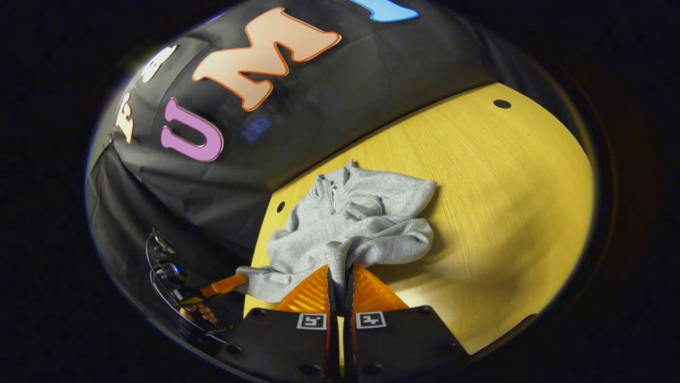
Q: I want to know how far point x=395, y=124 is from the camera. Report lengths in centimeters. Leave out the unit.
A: 48.9
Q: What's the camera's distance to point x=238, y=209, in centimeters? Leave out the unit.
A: 72.8
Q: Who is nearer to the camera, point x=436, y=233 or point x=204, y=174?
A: point x=436, y=233
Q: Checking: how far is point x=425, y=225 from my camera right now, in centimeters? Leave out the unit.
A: 22.1
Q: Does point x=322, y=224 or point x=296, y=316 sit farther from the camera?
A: point x=322, y=224
